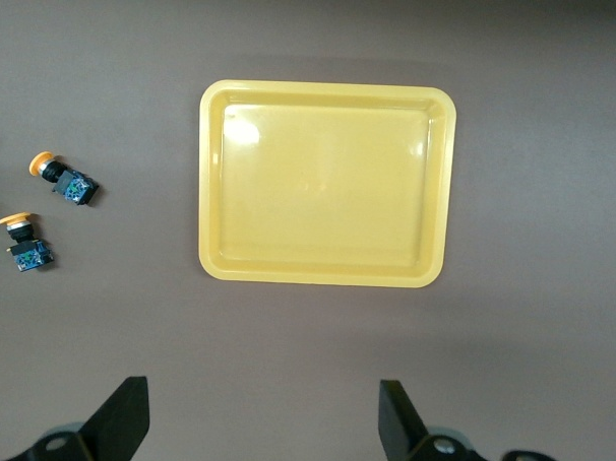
For a straight-on approach to the yellow tray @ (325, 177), shift the end effector 6 centimeters to the right and 11 centimeters up.
The forward offset of the yellow tray from the gripper's fingertips along the tool axis is 40 centimeters.
